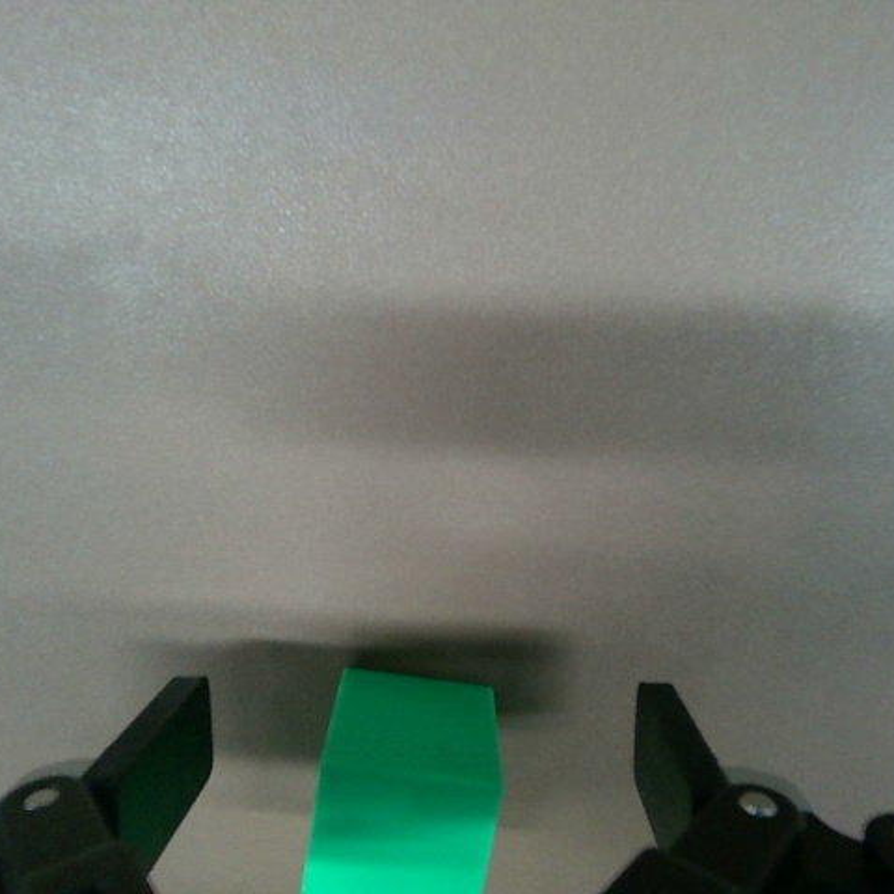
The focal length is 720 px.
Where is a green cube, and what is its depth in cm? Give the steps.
Position in the image: (406, 783)
Opposite edges: (320, 778), (500, 804)
Size in pixels = √((500 - 320)² + (804 - 778)²) = 182 px
Actual size ≈ 3.3 cm
Distance = focal length · actual size / size in pixels = 720 · 3.3 / 182 = 13.1 cm
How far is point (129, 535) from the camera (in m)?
0.15
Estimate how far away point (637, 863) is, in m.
0.09
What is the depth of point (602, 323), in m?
0.14
